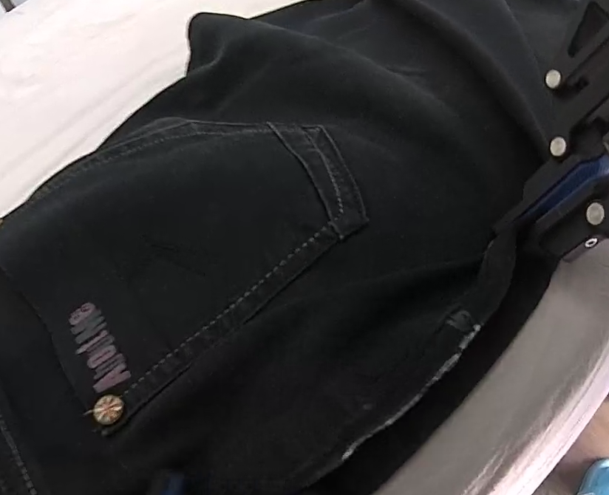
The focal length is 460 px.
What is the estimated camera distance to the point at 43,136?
312mm

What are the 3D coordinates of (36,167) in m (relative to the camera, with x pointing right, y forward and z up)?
(-0.185, 0.282, 0.067)

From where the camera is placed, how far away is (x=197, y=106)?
233 mm

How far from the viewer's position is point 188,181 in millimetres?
169

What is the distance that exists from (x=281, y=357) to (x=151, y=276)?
0.058m

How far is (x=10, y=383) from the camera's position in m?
0.131

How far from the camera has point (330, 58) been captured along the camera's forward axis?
0.221 meters

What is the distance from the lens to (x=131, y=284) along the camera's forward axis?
153 mm

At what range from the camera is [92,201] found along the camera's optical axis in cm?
16.7

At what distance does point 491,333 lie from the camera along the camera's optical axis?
0.134m

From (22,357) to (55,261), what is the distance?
40mm

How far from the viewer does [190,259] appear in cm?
15.5

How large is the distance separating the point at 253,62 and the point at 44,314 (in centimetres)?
17.1

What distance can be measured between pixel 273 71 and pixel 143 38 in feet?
0.800

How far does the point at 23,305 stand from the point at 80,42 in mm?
429

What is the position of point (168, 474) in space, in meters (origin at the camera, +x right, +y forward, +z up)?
(-0.035, 0.103, -0.058)

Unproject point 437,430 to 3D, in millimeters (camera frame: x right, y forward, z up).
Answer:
(41, 122, -51)
